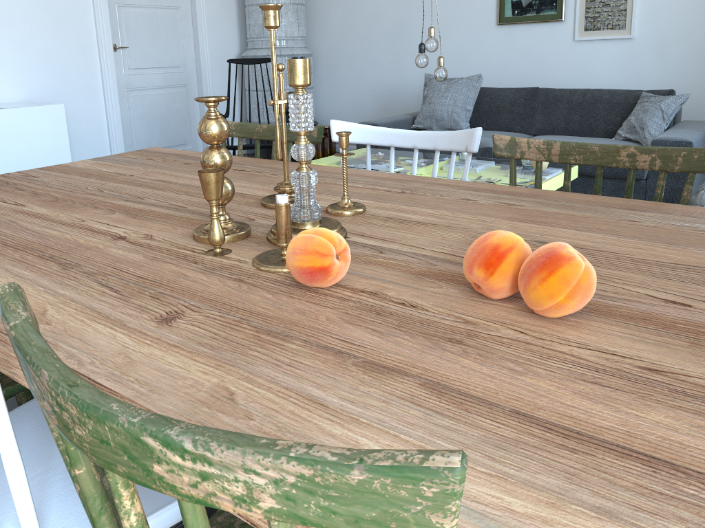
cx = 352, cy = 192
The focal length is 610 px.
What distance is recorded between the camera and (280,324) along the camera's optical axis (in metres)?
0.71

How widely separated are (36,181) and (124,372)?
1205 millimetres

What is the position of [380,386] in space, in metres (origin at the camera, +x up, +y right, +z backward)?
(-0.18, 0.03, -0.57)

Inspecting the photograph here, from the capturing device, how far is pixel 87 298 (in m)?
0.80

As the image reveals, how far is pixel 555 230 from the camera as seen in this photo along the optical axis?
1.05m

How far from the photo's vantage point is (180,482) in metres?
0.36

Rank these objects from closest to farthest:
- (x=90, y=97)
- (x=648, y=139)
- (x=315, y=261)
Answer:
(x=315, y=261)
(x=648, y=139)
(x=90, y=97)

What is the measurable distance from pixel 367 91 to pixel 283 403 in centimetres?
566

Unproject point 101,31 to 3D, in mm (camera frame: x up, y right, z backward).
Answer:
(1326, -2079, -5021)

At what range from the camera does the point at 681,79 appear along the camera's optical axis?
441 cm

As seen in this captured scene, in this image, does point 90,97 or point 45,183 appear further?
point 90,97

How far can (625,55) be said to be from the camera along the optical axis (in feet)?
15.1

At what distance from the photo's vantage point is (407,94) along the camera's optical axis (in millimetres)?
5800

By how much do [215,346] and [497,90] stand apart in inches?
178

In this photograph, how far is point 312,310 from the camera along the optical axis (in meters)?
0.75

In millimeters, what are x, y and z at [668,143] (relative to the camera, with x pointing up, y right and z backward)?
(280, 1819, -3494)

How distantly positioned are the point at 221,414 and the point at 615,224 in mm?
803

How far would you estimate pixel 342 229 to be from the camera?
106 centimetres

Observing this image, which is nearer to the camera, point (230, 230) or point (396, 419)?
point (396, 419)

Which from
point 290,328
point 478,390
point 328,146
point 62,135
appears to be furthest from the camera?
point 328,146

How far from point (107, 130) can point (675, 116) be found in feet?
14.6

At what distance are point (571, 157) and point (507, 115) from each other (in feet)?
11.6
